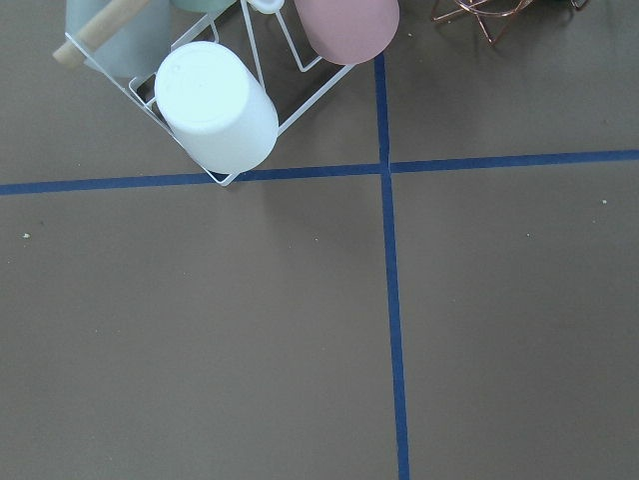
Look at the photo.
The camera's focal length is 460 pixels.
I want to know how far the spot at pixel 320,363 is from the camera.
423 millimeters

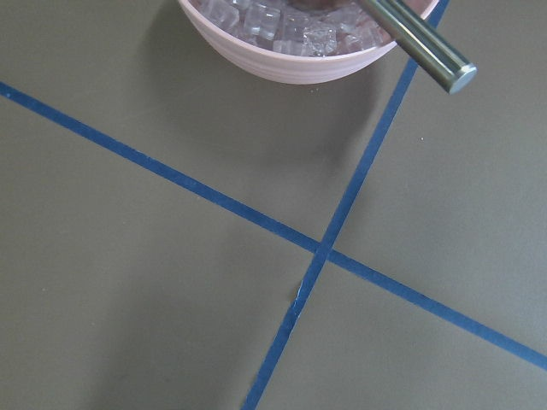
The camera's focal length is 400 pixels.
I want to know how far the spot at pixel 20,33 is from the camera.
331 millimeters

